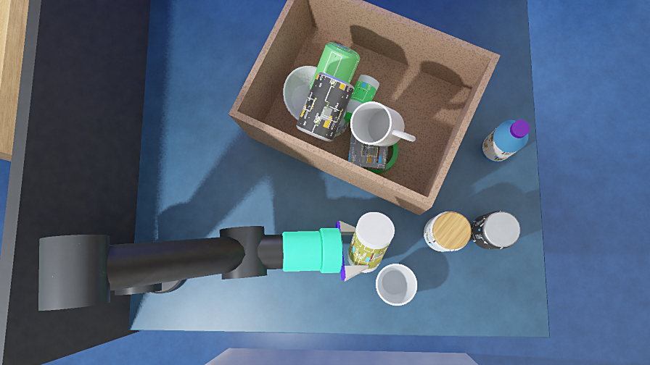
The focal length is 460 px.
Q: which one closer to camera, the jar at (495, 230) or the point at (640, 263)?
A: Should be the jar at (495, 230).
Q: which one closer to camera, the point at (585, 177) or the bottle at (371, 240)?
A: Should be the bottle at (371, 240).
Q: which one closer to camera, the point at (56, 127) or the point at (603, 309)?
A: Should be the point at (56, 127).
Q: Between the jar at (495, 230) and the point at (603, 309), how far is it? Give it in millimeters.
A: Around 1158 mm, point to point.
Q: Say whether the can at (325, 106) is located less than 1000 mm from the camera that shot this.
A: Yep
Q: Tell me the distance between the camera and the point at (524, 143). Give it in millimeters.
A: Roughly 850 mm from the viewpoint.
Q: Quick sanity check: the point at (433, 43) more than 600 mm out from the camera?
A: Yep
